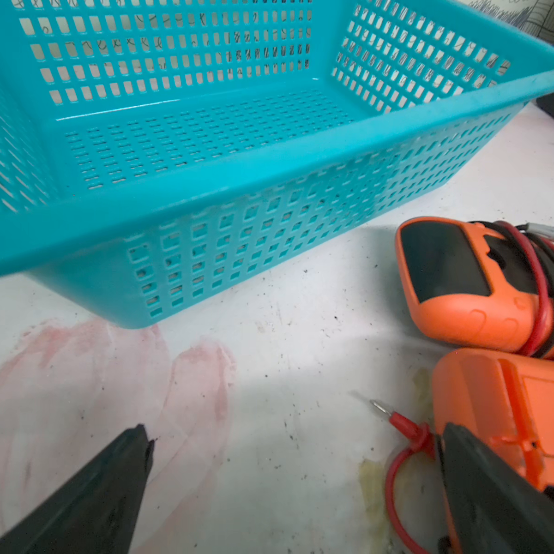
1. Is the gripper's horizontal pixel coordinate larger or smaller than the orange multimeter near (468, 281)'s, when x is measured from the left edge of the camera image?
Smaller.
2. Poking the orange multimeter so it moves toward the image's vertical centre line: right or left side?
Right.
